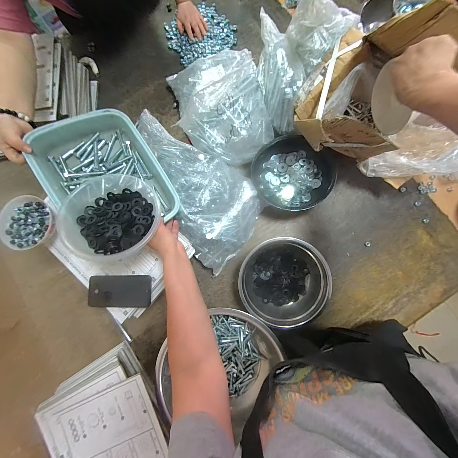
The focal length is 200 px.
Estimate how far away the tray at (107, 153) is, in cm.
45.6
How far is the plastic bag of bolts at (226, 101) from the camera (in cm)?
56.5
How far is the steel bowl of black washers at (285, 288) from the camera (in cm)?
56.5
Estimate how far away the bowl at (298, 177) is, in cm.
59.7
